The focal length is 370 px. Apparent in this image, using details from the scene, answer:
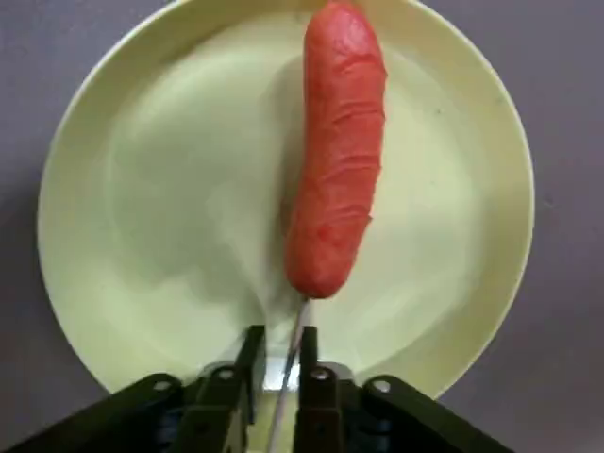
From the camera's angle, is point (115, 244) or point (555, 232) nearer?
point (115, 244)

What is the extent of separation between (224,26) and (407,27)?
0.06m

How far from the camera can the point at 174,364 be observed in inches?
6.08

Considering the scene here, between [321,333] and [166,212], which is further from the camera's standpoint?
[321,333]

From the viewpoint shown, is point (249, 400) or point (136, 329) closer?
point (249, 400)

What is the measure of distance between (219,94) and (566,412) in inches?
9.97

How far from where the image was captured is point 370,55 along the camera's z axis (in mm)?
109

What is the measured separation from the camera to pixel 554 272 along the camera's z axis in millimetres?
183

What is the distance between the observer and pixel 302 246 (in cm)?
12.2

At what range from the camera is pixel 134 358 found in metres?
0.14

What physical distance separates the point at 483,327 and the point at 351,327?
58 millimetres

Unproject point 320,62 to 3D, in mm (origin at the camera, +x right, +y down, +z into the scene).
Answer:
(5, -50, 109)

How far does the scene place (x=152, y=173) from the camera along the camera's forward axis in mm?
134

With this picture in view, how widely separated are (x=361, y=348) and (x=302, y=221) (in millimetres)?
82

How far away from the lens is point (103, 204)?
0.13 meters

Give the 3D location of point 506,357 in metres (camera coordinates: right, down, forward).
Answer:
(0.107, 0.066, 0.192)

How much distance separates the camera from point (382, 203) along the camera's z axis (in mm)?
154

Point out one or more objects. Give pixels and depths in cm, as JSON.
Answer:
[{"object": "sausage", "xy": [340, 151], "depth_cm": 11.4}, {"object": "yellow plate", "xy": [169, 188], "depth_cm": 13.6}]
